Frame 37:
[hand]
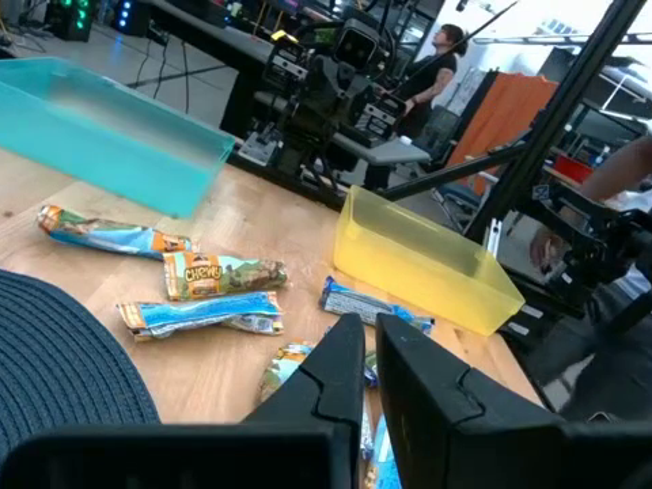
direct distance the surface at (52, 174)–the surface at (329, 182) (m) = 0.456
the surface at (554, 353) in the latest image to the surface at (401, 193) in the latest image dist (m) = 0.472
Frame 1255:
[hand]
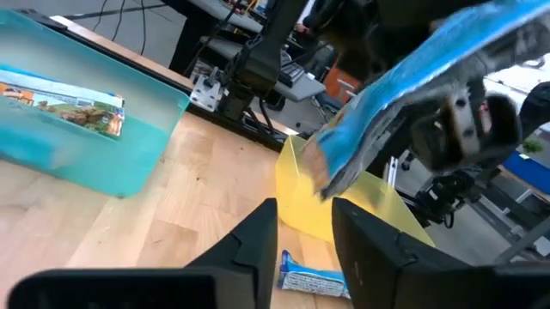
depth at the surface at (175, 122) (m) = 0.399
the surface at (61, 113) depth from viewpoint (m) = 0.314
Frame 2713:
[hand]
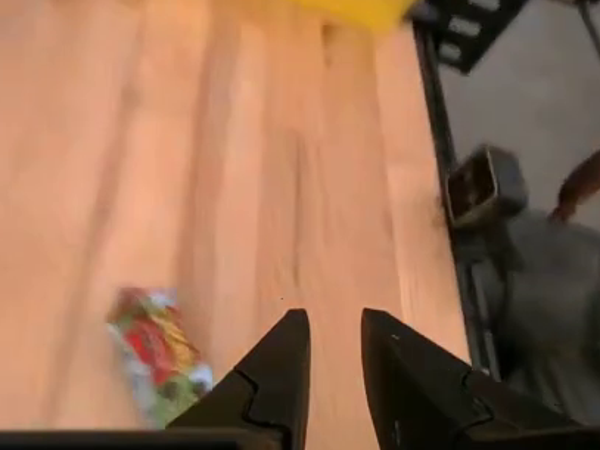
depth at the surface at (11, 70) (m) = 0.288
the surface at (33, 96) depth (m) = 0.284
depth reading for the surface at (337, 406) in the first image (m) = 0.061
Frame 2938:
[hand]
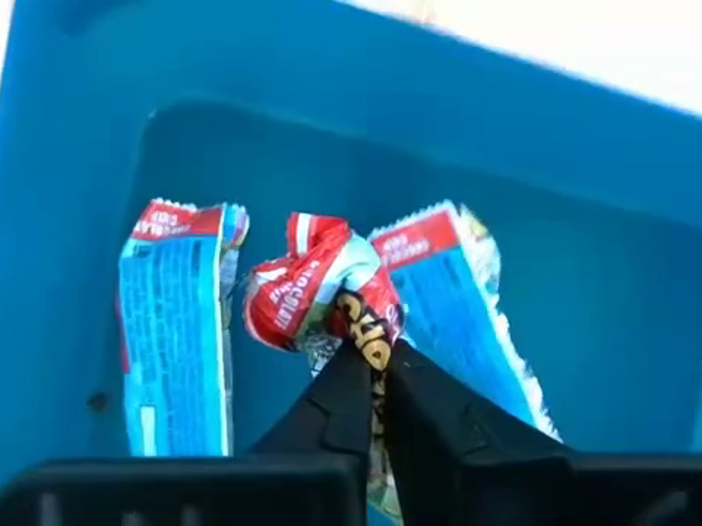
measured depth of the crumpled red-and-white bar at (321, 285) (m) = 0.099
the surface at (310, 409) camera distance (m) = 0.069
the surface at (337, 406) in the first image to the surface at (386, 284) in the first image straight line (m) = 0.507
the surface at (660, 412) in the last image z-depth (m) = 0.207
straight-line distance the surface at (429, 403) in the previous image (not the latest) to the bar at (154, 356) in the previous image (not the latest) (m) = 0.179
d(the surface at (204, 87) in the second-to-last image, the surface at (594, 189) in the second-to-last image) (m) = 0.598
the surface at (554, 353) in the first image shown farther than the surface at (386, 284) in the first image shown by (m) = 0.321
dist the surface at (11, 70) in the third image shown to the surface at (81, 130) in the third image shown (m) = 0.060
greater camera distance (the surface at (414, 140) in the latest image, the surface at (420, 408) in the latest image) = surface at (414, 140) in the latest image
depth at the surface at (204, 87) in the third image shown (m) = 0.331
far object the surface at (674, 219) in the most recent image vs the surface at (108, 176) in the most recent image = surface at (674, 219) in the most recent image
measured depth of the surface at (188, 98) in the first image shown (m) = 3.214
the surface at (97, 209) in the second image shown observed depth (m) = 0.260
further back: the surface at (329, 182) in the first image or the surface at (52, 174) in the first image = surface at (329, 182) in the first image
